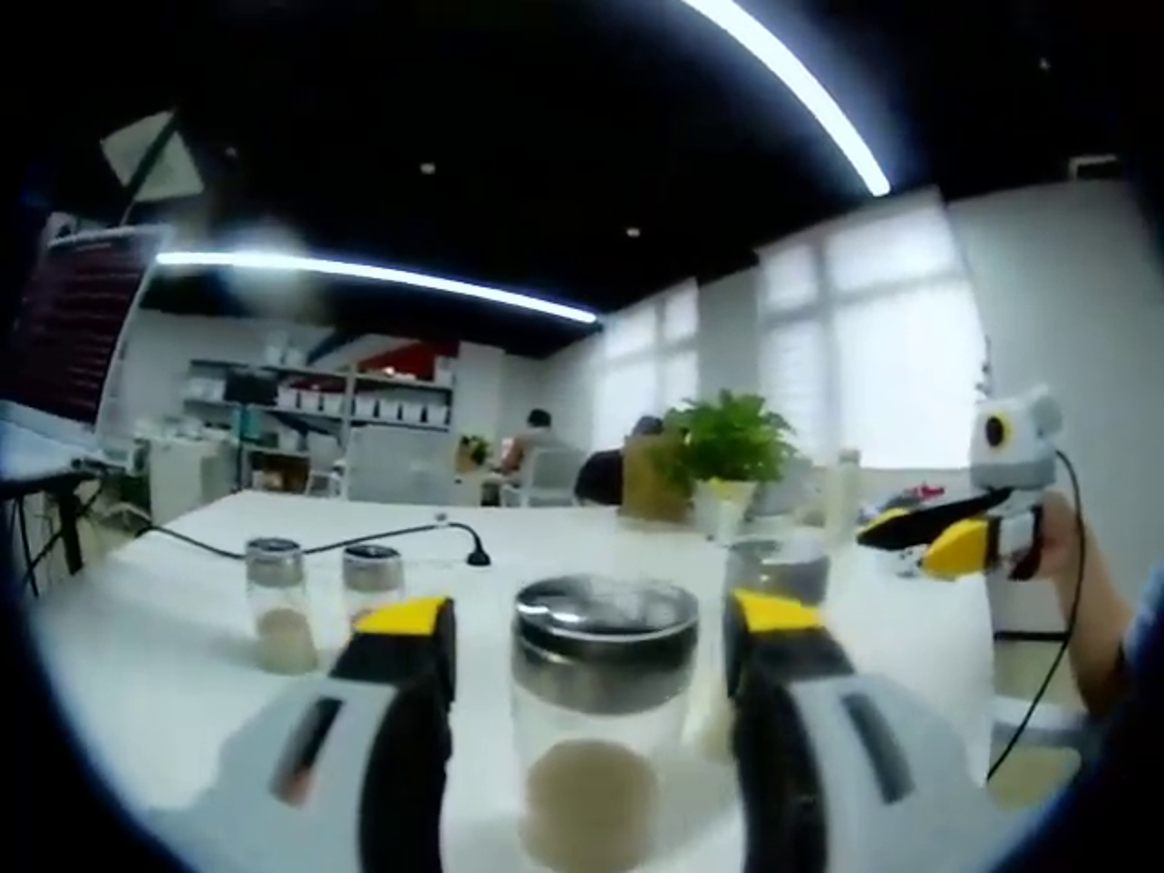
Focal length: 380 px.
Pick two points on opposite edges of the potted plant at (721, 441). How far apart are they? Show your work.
Actual size ≈ 28.9 cm
Edges: (695, 400), (753, 491)
Size in pixels = √((753 − 695)² + (491 − 400)²) = 108 px
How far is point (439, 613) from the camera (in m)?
0.092
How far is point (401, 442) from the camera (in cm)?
145.7
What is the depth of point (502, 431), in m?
5.298
